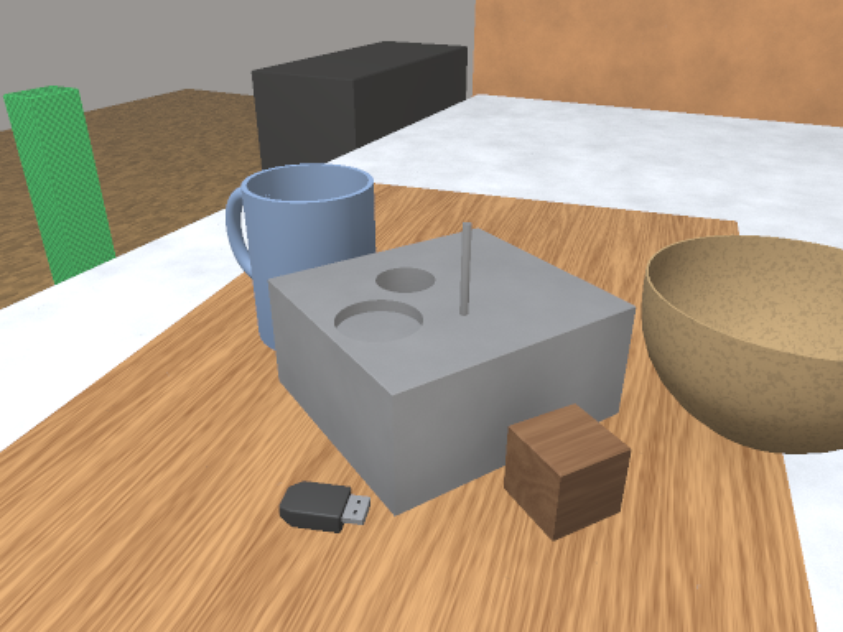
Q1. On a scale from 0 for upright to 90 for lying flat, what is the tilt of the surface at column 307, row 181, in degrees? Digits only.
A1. 0

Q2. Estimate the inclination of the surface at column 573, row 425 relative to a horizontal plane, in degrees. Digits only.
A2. 0

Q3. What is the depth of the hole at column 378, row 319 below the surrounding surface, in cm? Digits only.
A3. 0.6

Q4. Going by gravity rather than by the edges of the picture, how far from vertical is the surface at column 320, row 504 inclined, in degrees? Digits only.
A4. 90

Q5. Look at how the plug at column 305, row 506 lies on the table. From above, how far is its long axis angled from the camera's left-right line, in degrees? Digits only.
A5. 10

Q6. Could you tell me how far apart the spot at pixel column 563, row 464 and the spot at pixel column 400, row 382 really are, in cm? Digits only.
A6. 7.2

